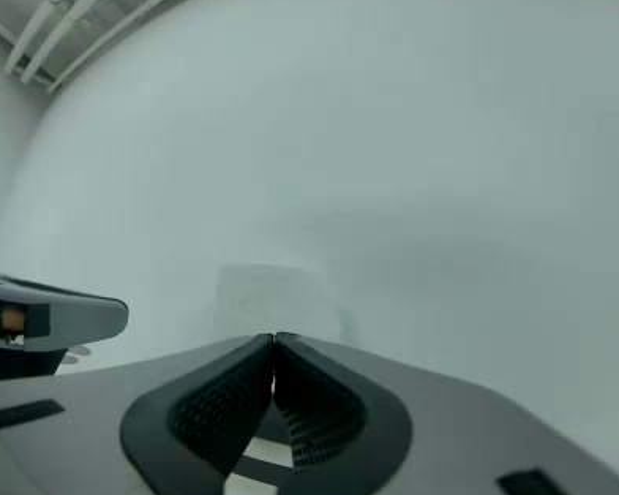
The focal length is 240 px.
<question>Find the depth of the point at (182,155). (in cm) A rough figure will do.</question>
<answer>About 37cm</answer>
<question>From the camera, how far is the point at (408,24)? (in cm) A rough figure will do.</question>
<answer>About 32cm</answer>
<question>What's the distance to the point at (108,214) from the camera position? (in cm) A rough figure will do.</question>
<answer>About 39cm</answer>
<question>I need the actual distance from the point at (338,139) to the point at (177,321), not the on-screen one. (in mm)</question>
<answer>About 332mm</answer>
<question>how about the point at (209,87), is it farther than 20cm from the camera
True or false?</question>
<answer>True</answer>
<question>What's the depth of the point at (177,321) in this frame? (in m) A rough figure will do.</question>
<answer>About 0.30m</answer>
